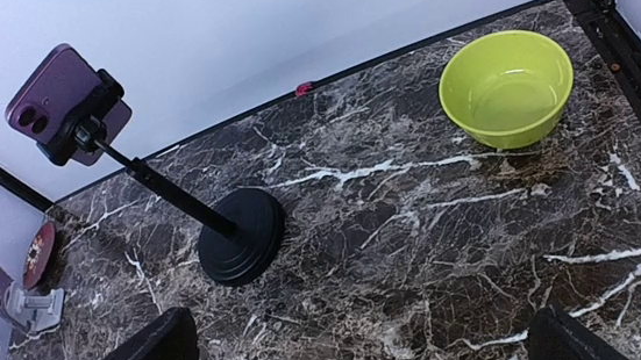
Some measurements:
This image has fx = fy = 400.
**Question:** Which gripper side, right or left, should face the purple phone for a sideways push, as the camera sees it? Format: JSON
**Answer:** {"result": "left"}

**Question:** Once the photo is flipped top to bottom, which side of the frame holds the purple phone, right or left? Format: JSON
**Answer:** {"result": "left"}

